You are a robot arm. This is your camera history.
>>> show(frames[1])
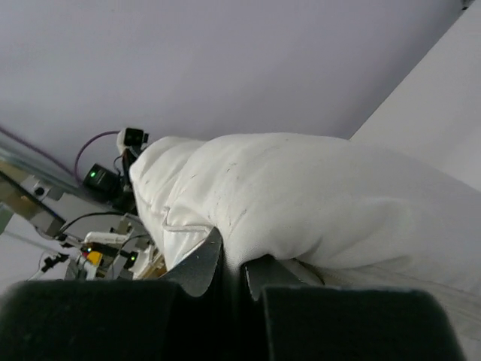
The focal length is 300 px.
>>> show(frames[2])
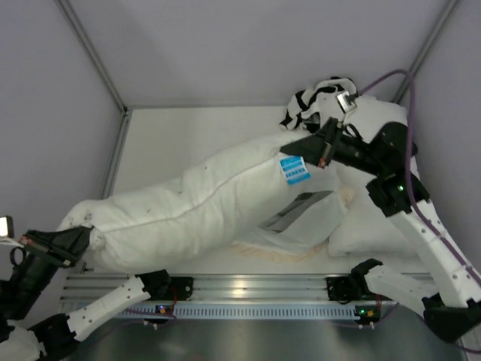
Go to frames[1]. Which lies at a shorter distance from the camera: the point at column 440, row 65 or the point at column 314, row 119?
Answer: point at column 440, row 65
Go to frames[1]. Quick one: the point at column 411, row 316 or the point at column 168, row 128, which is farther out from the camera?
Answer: point at column 168, row 128
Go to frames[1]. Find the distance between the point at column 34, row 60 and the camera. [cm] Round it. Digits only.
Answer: 68
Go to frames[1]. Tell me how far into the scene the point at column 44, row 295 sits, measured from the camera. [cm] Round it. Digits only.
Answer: 3
